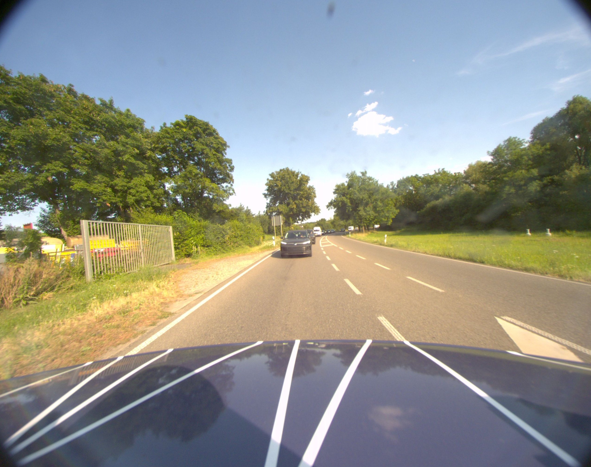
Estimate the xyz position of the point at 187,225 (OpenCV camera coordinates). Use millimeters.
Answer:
(-7874, -545, 15556)

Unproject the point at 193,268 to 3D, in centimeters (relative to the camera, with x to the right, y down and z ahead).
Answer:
(-551, 186, 1147)

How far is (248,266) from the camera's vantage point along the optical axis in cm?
1078

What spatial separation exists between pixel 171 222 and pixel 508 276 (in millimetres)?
17488

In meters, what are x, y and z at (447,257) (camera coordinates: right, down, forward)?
(8.11, 1.25, 11.14)

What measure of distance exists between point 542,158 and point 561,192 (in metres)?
7.98

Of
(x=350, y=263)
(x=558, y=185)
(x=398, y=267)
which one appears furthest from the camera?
(x=558, y=185)

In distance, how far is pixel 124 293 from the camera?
6205 mm

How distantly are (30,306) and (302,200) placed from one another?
138 ft

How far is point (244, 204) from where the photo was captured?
33.9m

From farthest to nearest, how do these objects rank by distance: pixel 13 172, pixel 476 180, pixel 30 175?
1. pixel 476 180
2. pixel 30 175
3. pixel 13 172

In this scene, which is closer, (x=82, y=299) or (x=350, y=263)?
(x=82, y=299)

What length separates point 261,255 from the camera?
1503cm

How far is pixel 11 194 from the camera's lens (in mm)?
18060

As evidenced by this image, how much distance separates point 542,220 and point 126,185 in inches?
2154

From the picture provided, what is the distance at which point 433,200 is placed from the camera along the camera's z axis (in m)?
66.3

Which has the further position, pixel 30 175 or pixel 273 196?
pixel 273 196

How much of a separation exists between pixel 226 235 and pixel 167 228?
5120 mm

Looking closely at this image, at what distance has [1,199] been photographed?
62.3 ft

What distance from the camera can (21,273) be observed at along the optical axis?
5.93m

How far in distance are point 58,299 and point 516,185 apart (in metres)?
56.4

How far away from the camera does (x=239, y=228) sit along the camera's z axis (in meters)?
20.2

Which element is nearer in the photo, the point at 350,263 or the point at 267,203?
the point at 350,263
